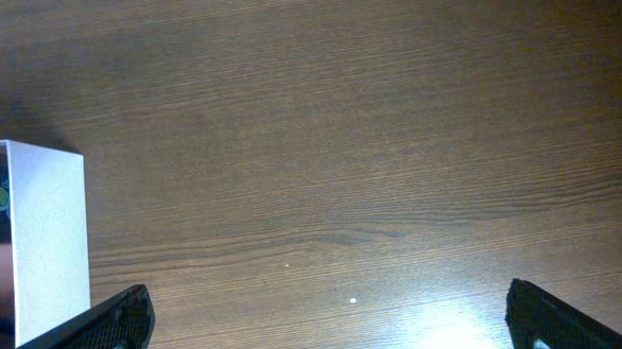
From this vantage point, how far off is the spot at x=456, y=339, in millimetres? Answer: Approximately 359 mm.
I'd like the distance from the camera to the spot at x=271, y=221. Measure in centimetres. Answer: Roughly 37.0 cm.
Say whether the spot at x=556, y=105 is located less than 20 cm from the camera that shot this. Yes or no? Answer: No.
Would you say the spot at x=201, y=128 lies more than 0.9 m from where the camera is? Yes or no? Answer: No.
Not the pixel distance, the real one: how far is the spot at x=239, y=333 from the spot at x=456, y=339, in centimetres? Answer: Just about 23.1 cm.
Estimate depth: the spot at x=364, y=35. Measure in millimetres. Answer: I'd estimate 385 mm.
